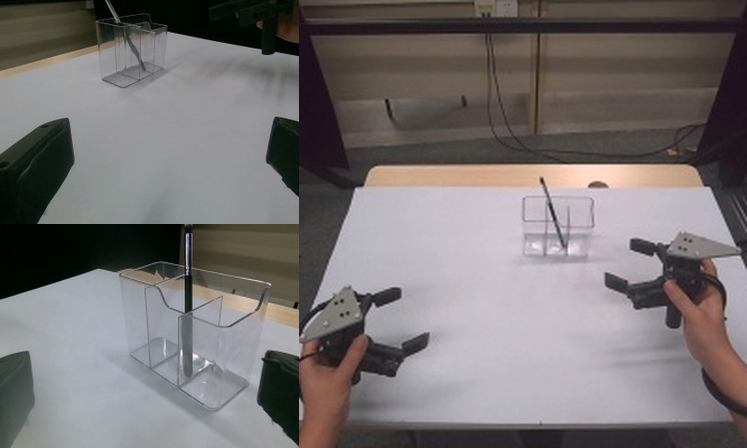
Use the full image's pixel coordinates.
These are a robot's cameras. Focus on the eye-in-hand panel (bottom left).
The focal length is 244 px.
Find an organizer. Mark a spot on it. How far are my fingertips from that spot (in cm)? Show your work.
Where the fingertips would meet: pixel (143, 358), depth ≈ 11.2 cm
Organizer: pixel (195, 334), depth ≈ 19.1 cm
Ahead = object depth − fingertip depth = 19.1 − 11.2 = 7.9 cm
Right of the fingertips ≈ 4.7 cm
Down from the fingertips ≈ -1.5 cm
Straight-line distance = √(ahead² + right² + down²) = √(7.9² + 4.7² + (-1.5)²) = 9.3 cm
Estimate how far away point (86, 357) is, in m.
0.305
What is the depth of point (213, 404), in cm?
21.1
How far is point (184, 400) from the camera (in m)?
0.228
